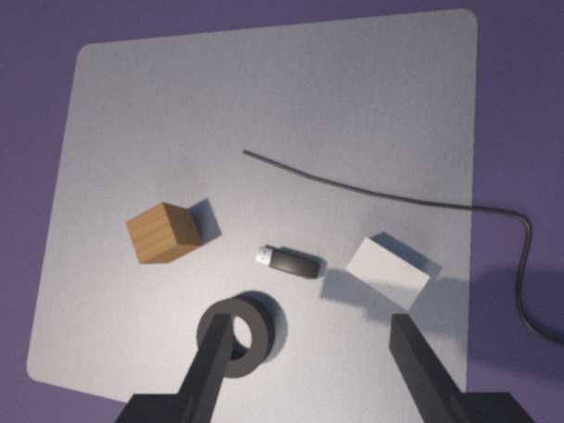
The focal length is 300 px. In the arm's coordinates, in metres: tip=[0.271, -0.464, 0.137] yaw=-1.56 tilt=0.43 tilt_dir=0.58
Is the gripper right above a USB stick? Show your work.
USB stick: at (288, 262)
Where the gripper would land: (328, 309)
Gap right in the image ≈ -0.029 m
Gap up in the image ≈ 0.035 m
Image right, in the arm's axes = (cos(yaw), sin(yaw)) = (cos(-1.56), sin(-1.56)) = (0.011, -1.000)
Image up, in the arm's axes = (-sin(yaw), cos(yaw)) = (1.000, 0.011)
Move = gap right * image right + gap up * image up = -0.029 * (0.011, -1.000) + 0.035 * (1.000, 0.011) = (0.035, 0.029) m
Goal = tip + move = (0.271, -0.464) + (0.035, 0.029) = (0.306, -0.435) m
Distance to move = sqrt(0.035^2 + 0.029^2) = 0.045 m
Lined up (within 0.02 m)? 0.045 >= 0.02, so no
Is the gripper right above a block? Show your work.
Block: at (387, 274)
Where the gripper would land: (328, 309)
Gap right in the image ≈ 0.042 m
Gap up in the image ≈ 0.029 m
Image right, in the arm's axes = (cos(yaw), sin(yaw)) = (cos(-1.56), sin(-1.56)) = (0.011, -1.000)
Image up, in the arm's axes = (-sin(yaw), cos(yaw)) = (1.000, 0.011)
Move = gap right * image right + gap up * image up = 0.042 * (0.011, -1.000) + 0.029 * (1.000, 0.011) = (0.029, -0.042) m
Goal = tip + move = (0.271, -0.464) + (0.029, -0.042) = (0.300, -0.506) m
Distance to move = sqrt(0.029^2 + (-0.042)^2) = 0.051 m
Lined up (within 0.02 m)? 0.051 >= 0.02, so no
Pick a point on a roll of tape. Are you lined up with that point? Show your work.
Roll of tape: at (257, 326)
Where the gripper would land: (328, 309)
Gap right in the image ≈ -0.049 m
Gap up in the image ≈ -0.010 m
Image right, in the arm's axes = (cos(yaw), sin(yaw)) = (cos(-1.56), sin(-1.56)) = (0.011, -1.000)
Image up, in the arm's axes = (-sin(yaw), cos(yaw)) = (1.000, 0.011)
Move = gap right * image right + gap up * image up = -0.049 * (0.011, -1.000) + (-0.010) * (1.000, 0.011) = (-0.011, 0.049) m
Goal = tip + move = (0.271, -0.464) + (-0.011, 0.049) = (0.260, -0.415) m
Distance to move = sqrt((-0.011)^2 + 0.049^2) = 0.050 m
Lined up (within 0.02 m)? 0.050 >= 0.02, so no
